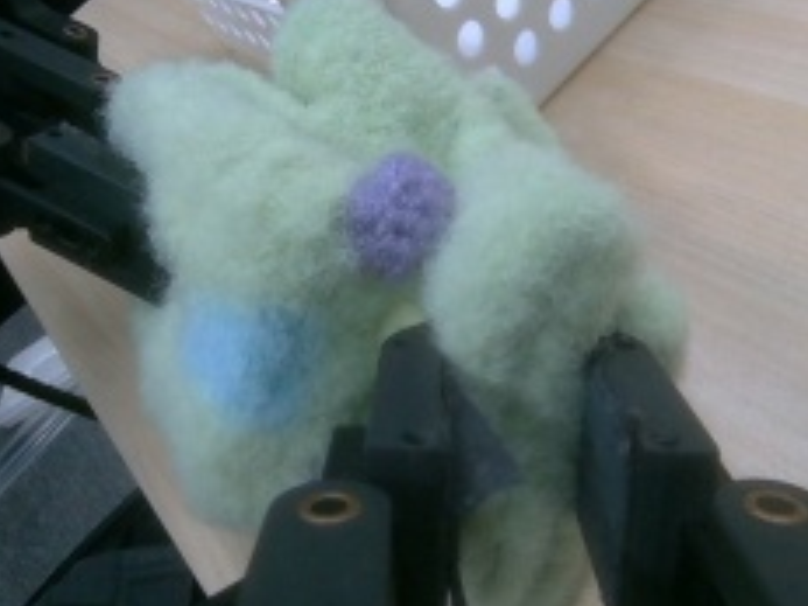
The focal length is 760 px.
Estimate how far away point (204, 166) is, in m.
0.106
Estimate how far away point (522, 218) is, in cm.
8.6
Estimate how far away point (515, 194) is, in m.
0.088
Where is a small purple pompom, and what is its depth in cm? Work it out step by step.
Location: (397, 208)
Edge pixels: (368, 271), (423, 161)
Apparent size = √((423 − 368)² + (271 − 161)²) = 123 px
Real size ≈ 1.5 cm
Depth = focal length × real size / apparent size = 760 × 1.5 / 123 = 9.3 cm
